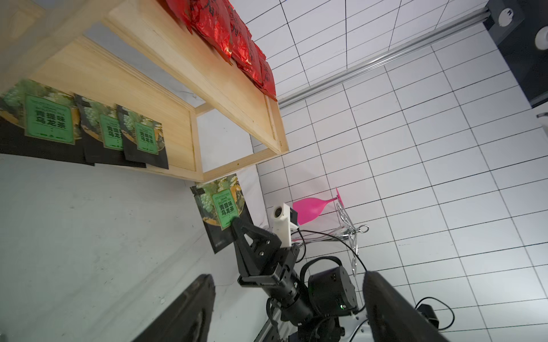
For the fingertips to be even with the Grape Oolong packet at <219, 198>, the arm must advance 167 millimetres.
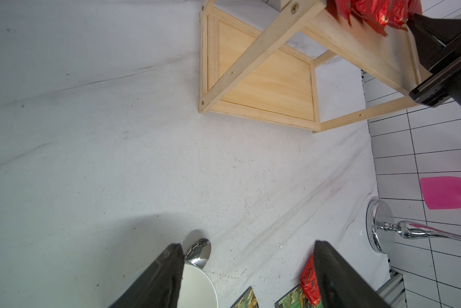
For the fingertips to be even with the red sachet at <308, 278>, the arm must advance 148 millimetres.
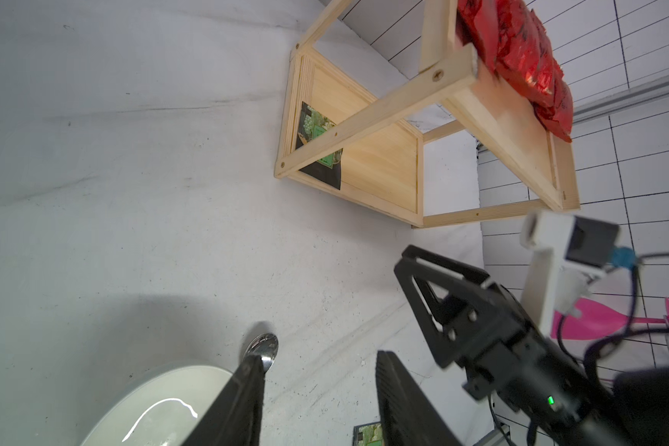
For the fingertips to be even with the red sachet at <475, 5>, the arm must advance 158 millimetres.
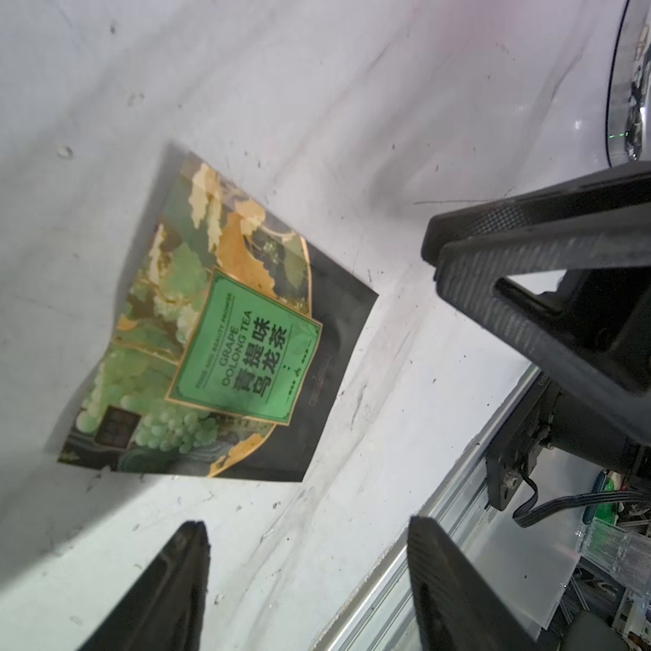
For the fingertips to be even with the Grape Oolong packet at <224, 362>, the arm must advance 35 millimetres.
